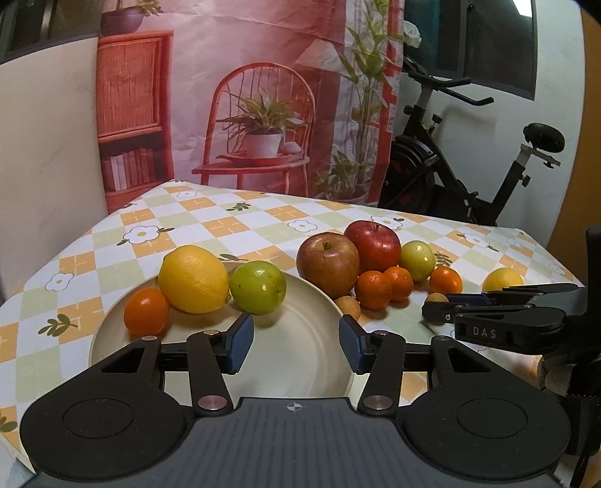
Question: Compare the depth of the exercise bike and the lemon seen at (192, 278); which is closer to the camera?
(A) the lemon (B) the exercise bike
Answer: (A) the lemon

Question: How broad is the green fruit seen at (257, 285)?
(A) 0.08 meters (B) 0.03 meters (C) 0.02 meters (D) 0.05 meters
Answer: (D) 0.05 meters

